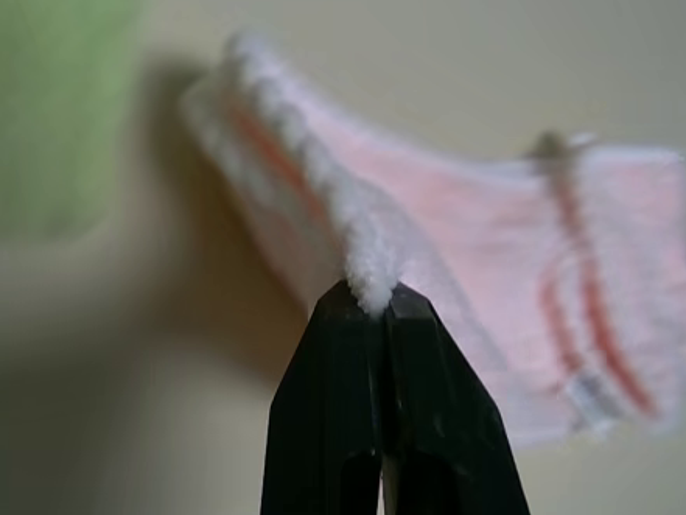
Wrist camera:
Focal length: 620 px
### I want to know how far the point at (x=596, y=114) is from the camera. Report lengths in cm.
Relative to the camera, the point at (x=596, y=114) sits at a depth of 39.2 cm.

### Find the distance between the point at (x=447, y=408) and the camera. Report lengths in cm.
The camera is separated from the point at (x=447, y=408) by 8.3 cm.

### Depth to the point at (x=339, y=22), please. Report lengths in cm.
The distance between the lens and the point at (x=339, y=22) is 24.4 cm.

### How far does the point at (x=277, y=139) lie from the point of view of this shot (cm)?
Measured from the camera, the point at (x=277, y=139) is 13.3 cm away.

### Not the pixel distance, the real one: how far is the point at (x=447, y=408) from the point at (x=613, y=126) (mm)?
From the point at (x=447, y=408) to the point at (x=613, y=126) it is 378 mm.

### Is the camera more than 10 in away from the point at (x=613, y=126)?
Yes

